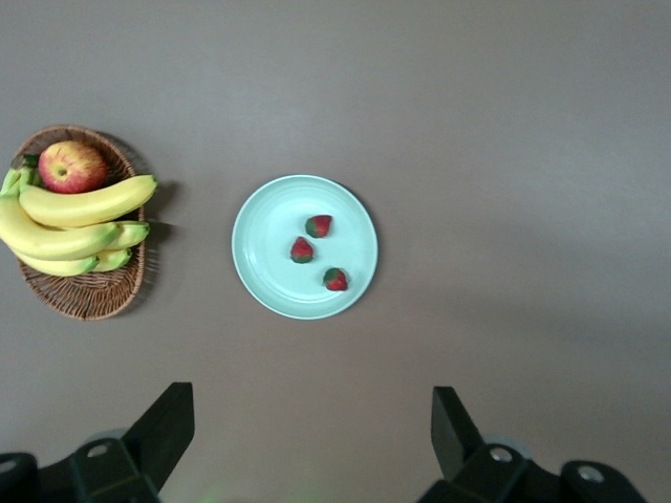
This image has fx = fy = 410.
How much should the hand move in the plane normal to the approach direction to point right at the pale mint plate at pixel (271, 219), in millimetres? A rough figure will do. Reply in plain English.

Shift 85 millimeters to the left and 77 millimeters up.

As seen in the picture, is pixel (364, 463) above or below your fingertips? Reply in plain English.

Pixel (364, 463) appears below the fingertips in the picture.

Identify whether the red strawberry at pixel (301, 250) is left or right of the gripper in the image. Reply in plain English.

I'd say left.

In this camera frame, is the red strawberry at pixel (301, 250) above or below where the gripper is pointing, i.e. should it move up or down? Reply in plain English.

Nudge it up.

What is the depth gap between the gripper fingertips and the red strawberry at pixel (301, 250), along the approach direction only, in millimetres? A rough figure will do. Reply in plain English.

That'd be 383 millimeters.

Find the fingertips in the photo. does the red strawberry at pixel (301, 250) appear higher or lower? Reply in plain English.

The red strawberry at pixel (301, 250) is higher in the photo.

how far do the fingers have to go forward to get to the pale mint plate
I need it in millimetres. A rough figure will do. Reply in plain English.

410 millimeters forward.

